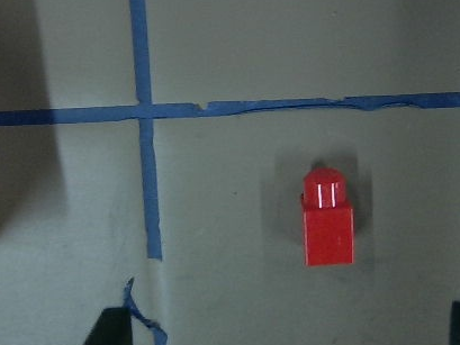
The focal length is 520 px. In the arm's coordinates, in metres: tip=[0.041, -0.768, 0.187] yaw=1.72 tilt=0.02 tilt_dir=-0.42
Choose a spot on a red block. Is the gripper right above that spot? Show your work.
Red block: pixel (326, 221)
Where the gripper would land: (271, 177)
Error right in the picture ≈ 0.033 m
Error up in the picture ≈ -0.022 m
Picture right, in the arm's axes = (cos(yaw), sin(yaw)) = (cos(1.72), sin(1.72)) = (-0.149, 0.989)
Picture up, in the arm's axes = (-sin(yaw), cos(yaw)) = (-0.989, -0.149)
Move = error right · picture right + error up · picture up = 0.033 · (-0.149, 0.989) + (-0.022) · (-0.989, -0.149) = (0.017, 0.036) m
New position = tip + move = (0.041, -0.768) + (0.017, 0.036) = (0.058, -0.732) m
Length of the move = √(0.017² + 0.036²) = 0.040 m
Lined up (within 0.02 m)? 0.040 ≥ 0.02, so no
